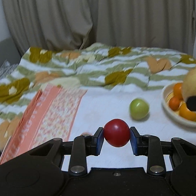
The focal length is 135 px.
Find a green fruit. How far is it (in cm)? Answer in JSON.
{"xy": [139, 108], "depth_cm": 34.2}
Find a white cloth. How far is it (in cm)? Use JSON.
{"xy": [102, 108], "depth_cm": 40.9}
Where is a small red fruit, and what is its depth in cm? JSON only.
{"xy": [116, 132], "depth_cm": 13.6}
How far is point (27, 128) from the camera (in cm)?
35.0
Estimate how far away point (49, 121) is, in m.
0.373
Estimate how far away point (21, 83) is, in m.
0.841
